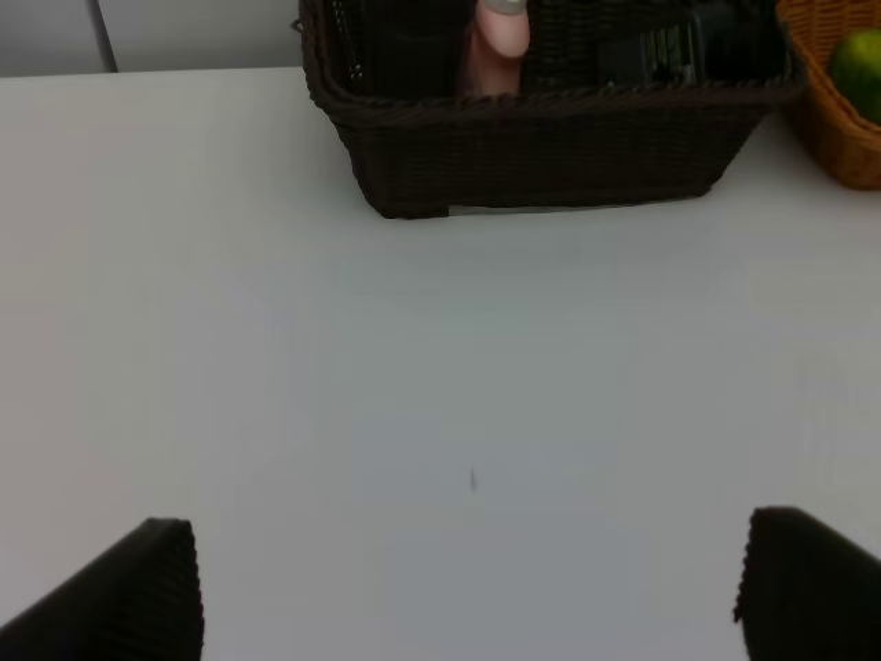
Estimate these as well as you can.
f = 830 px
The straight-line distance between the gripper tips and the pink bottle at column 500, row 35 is 437 mm.
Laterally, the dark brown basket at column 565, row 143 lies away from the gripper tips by 67 mm to the right.
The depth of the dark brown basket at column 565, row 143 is 487 mm.
